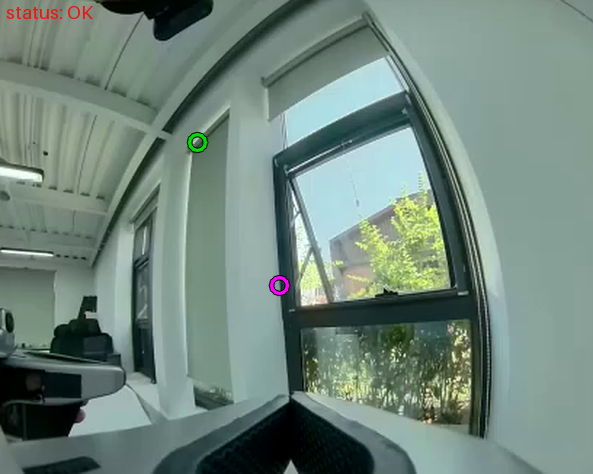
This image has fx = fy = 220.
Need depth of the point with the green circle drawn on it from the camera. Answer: The camera is separated from the point with the green circle drawn on it by 175.1cm.
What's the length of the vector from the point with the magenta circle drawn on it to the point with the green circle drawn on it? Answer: Going straight from the point with the magenta circle drawn on it to the point with the green circle drawn on it covers 149.1cm.
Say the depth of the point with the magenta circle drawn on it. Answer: The camera's distance to the point with the magenta circle drawn on it comes out to 98.1cm.
